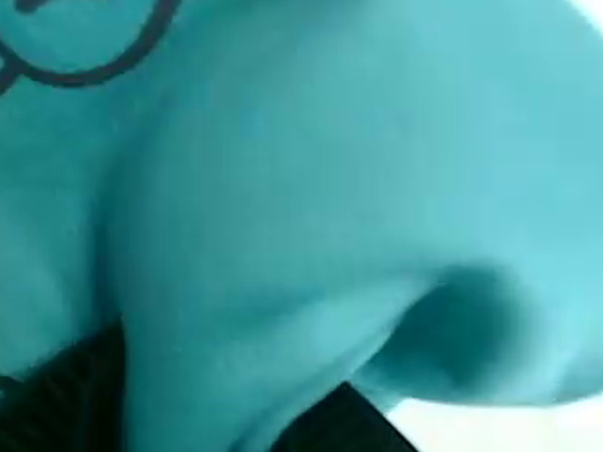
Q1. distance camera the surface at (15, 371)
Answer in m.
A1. 0.129 m or so.

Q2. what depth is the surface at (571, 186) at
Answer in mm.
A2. About 120 mm from the camera.

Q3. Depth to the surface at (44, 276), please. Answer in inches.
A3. Approximately 4.9 in.

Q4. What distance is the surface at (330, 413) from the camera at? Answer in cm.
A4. The surface at (330, 413) sits about 11.3 cm away.

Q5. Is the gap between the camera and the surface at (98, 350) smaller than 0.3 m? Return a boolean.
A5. True

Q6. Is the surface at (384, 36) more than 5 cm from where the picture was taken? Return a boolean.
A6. True

